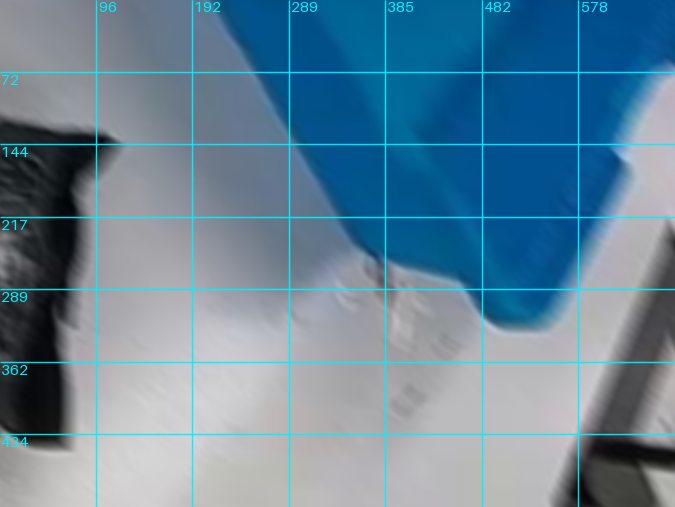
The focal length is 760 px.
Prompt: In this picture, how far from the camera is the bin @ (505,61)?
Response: ~415 millimeters

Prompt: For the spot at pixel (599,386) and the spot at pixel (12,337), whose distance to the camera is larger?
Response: the spot at pixel (599,386)

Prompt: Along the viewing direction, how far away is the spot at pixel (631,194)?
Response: ~536 millimeters

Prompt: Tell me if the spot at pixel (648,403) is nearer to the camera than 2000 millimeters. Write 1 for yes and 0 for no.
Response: 0

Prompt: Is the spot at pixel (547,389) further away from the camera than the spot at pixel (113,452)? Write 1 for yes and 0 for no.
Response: 1

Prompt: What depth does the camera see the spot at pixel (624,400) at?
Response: ~2348 millimeters

